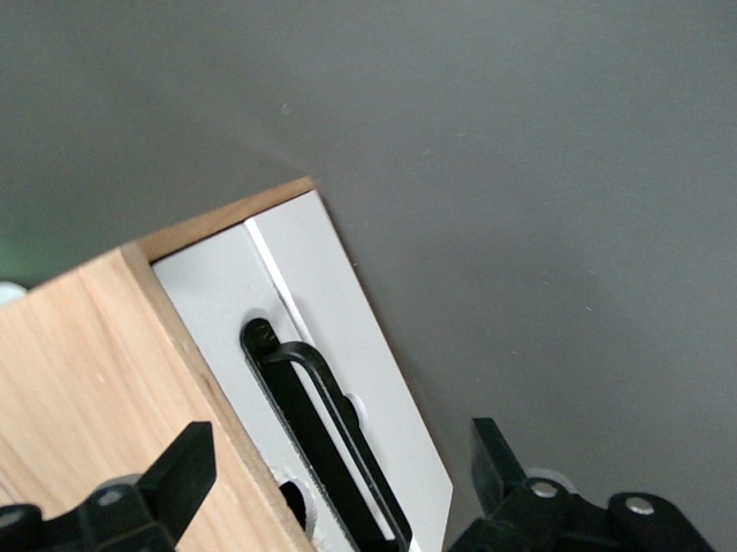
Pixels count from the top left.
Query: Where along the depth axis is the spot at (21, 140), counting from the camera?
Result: about 46.6cm
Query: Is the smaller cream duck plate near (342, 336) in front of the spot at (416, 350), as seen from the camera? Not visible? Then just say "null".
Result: null
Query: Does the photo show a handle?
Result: yep
